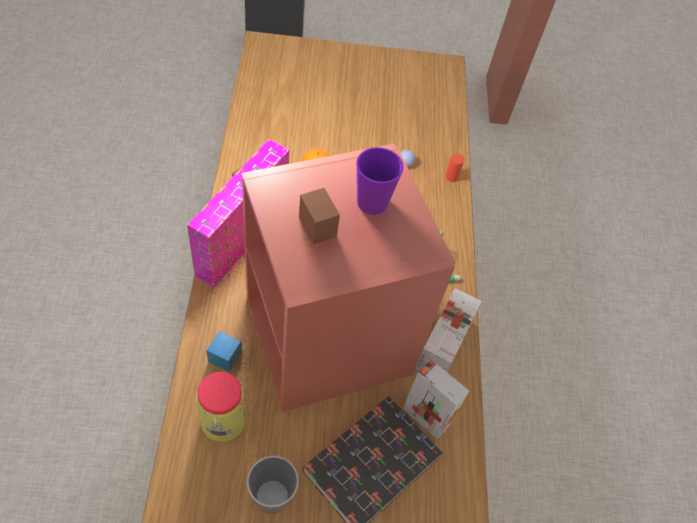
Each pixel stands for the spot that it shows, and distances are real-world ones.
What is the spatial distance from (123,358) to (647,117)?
7.445 ft

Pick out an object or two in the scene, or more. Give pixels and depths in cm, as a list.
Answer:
- box (226, 220): 142.9 cm

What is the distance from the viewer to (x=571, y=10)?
10.978ft

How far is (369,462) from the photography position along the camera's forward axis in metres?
1.338

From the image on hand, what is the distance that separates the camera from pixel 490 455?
2103 mm

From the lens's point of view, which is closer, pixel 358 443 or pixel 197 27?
pixel 358 443

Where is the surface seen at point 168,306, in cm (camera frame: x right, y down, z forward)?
(-57.1, 14.1, 227.5)

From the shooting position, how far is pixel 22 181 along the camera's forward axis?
2493 mm

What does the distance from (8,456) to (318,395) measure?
1078 mm

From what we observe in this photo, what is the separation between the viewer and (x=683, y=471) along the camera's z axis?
213.2cm

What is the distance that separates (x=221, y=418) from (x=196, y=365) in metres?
0.211

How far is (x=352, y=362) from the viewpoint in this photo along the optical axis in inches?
52.04

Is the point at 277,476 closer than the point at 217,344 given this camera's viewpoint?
Yes

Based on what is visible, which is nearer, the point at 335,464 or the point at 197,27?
the point at 335,464

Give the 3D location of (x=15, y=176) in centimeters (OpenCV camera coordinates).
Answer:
(-115.8, -29.4, 250.0)

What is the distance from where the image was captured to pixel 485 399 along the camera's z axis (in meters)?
2.201

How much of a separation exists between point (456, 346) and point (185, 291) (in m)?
1.159

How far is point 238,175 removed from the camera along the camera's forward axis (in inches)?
58.66
